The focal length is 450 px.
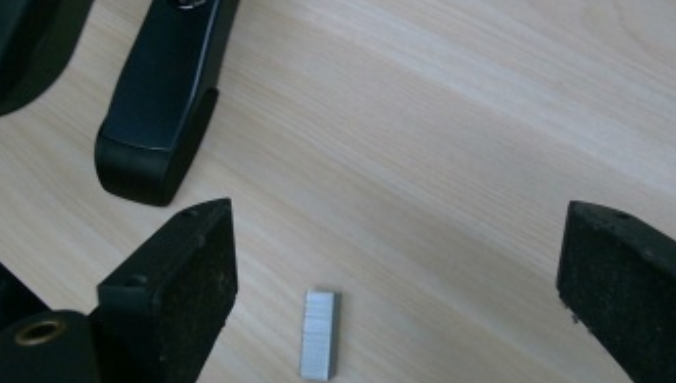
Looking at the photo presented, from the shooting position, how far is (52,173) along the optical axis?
0.246m

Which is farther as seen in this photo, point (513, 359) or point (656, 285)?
point (513, 359)

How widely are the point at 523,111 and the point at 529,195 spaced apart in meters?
0.036

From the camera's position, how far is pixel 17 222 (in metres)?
0.245

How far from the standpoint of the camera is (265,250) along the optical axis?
203mm

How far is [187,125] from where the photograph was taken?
0.211 m

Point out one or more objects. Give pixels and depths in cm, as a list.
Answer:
- strip (320, 334): 17.6 cm

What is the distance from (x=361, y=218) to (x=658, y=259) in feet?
0.433

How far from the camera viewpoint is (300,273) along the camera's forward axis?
0.196m

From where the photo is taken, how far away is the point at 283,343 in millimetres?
191

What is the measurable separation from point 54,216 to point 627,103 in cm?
27.9

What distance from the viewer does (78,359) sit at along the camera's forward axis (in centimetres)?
5.8

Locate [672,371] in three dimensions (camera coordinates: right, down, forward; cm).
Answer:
(5.1, 2.7, 6.5)

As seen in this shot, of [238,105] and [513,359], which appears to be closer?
[513,359]

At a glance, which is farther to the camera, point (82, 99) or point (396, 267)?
point (82, 99)

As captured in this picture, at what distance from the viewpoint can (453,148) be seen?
0.190 meters

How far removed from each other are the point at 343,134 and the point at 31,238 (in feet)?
0.574

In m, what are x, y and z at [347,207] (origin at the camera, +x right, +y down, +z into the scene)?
(0.004, 0.007, 0.196)
